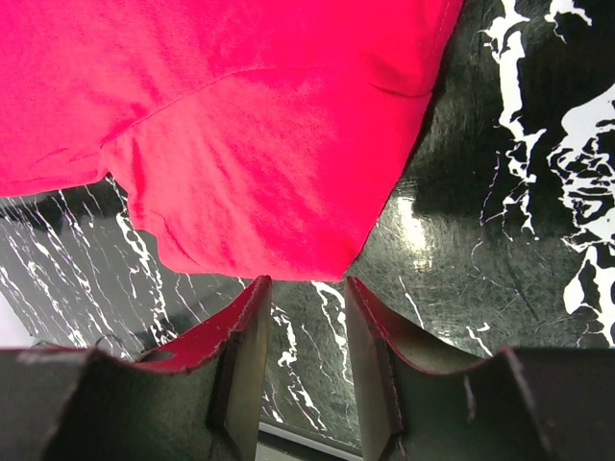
end effector approach offset of the red cloth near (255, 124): 7.9 cm.
the red cloth left/right of gripper: Left.
